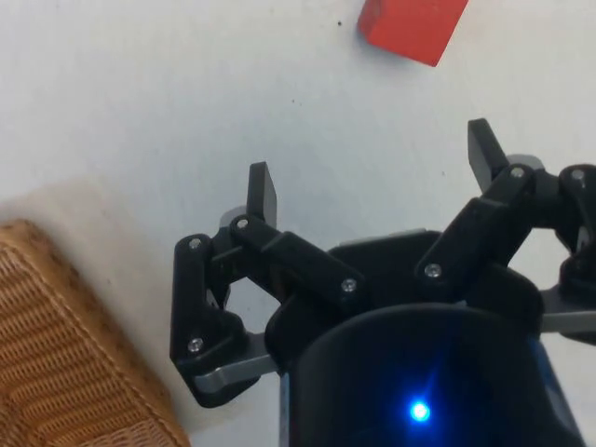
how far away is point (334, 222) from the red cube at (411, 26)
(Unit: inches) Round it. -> 7 inches
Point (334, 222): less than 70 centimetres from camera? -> yes
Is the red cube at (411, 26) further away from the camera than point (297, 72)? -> no
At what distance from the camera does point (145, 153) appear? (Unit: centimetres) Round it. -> 44 centimetres
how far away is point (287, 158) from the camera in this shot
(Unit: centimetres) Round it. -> 45 centimetres
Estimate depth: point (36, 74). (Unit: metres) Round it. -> 0.40 metres
